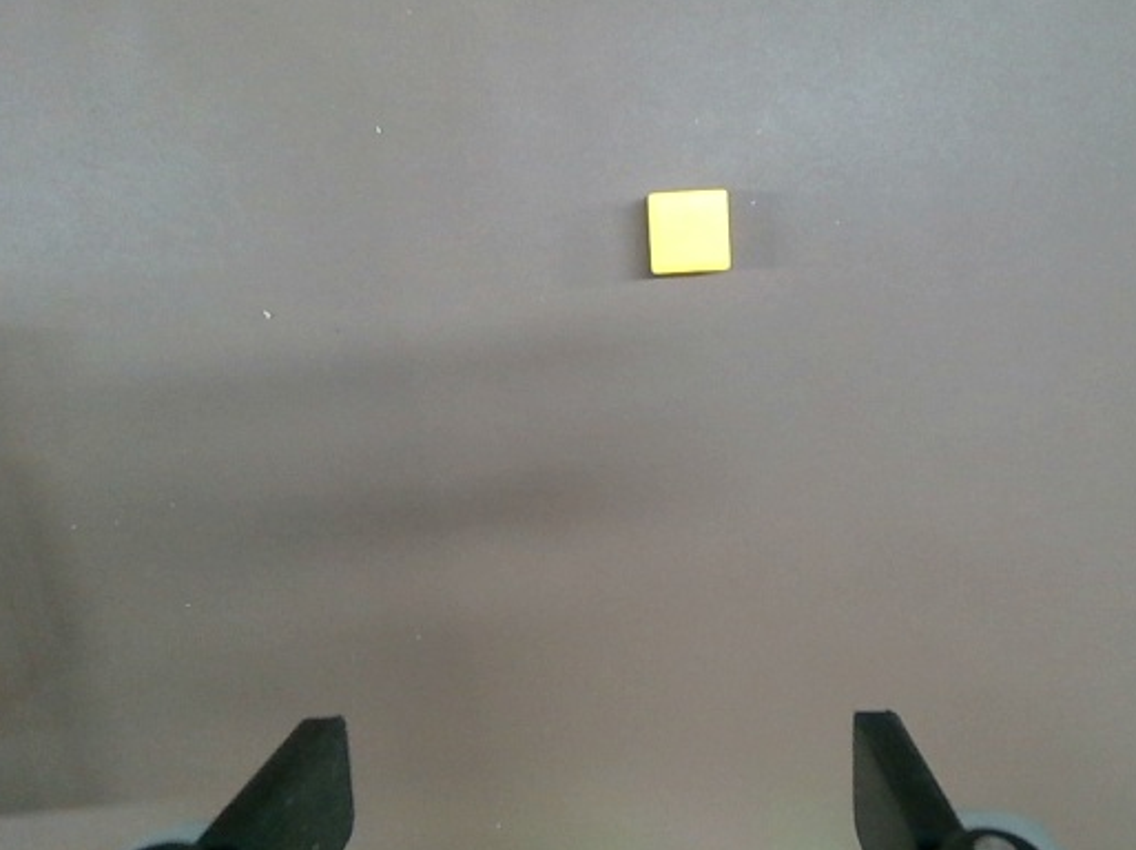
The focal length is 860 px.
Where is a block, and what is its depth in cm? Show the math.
Position in the image: (689, 222)
Endpoints: (687, 192), (691, 274)
Span in the image = sqrt((691 - 687)**2 + (274 - 192)**2) = 82 px
True span ~ 5.1 cm
Distance from the camera = focal length * true span / span in the image = 860 * 5.1 / 82 = 53.5 cm
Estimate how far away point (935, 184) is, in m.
0.571
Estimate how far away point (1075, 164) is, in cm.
56.6
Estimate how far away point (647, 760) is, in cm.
67.5
